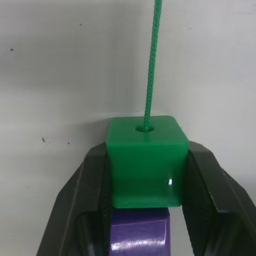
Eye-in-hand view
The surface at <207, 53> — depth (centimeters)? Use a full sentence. In this image, the depth of the surface at <207, 53> is roughly 8.6 cm.
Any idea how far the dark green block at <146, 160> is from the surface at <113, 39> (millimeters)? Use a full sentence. In the real scene, the dark green block at <146, 160> and the surface at <113, 39> are separated by 49 mm, point to point.
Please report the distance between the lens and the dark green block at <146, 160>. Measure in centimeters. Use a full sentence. The dark green block at <146, 160> sits 7.5 cm from the camera.
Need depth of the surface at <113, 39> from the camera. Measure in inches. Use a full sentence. The camera sees the surface at <113, 39> at a depth of 3.3 in.
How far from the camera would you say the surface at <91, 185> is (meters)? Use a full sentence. The camera is separated from the surface at <91, 185> by 0.064 m.
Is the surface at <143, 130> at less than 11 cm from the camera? yes
